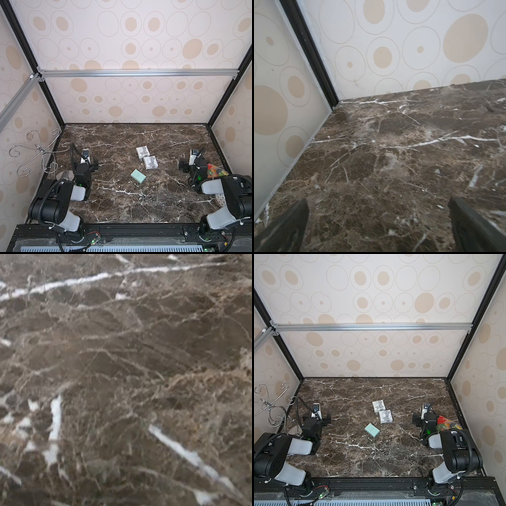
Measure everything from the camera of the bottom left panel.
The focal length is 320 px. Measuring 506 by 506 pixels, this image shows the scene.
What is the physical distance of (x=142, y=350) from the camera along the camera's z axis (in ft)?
0.729

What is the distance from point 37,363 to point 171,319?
10.3cm

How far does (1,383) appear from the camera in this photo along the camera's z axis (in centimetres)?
18.4

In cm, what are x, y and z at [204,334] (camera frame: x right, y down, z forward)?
(5.3, -3.1, 24.3)

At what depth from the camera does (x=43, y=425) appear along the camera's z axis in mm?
176

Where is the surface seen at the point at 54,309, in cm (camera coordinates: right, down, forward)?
(-5.2, -4.7, 22.6)

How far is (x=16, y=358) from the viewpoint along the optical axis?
19.6 cm

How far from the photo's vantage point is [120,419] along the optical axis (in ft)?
0.625

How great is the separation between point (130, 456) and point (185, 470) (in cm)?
2.9

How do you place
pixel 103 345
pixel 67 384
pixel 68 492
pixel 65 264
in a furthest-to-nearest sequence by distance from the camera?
pixel 65 264
pixel 103 345
pixel 67 384
pixel 68 492

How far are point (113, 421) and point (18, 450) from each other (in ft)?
0.181

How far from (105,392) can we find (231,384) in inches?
3.21

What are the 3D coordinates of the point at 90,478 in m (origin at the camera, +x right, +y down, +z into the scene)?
(-0.019, 0.046, 0.168)

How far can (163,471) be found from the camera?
0.179 metres

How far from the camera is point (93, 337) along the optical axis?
0.719 ft

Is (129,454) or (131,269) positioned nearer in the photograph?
(129,454)

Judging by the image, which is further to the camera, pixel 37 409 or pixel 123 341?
pixel 123 341

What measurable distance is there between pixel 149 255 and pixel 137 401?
0.459 feet

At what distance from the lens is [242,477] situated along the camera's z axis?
7.42 inches

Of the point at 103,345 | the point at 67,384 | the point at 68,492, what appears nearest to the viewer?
the point at 68,492

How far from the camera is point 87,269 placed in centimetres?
25.7

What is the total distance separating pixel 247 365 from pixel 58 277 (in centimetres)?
14.6

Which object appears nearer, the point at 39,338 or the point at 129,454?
the point at 129,454
